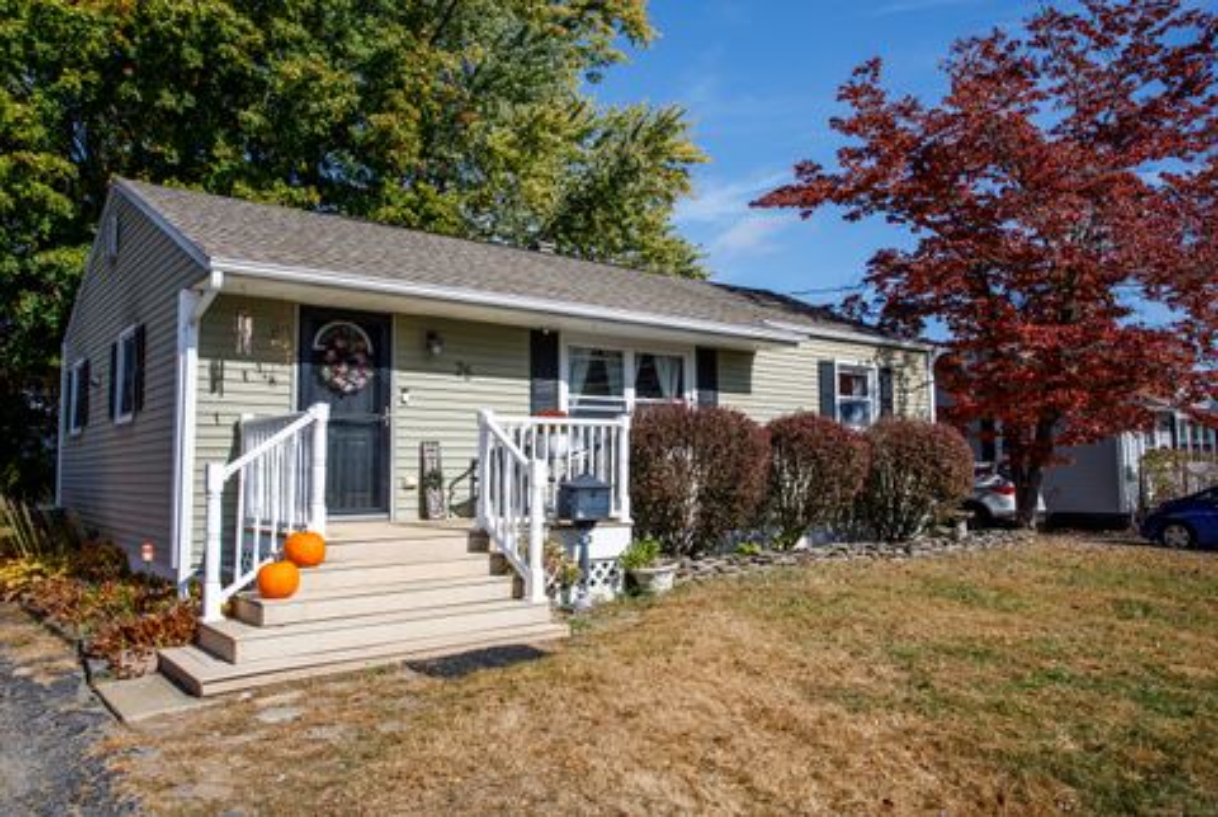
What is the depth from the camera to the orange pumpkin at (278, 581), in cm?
566.8
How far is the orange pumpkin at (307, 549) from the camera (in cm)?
597.7
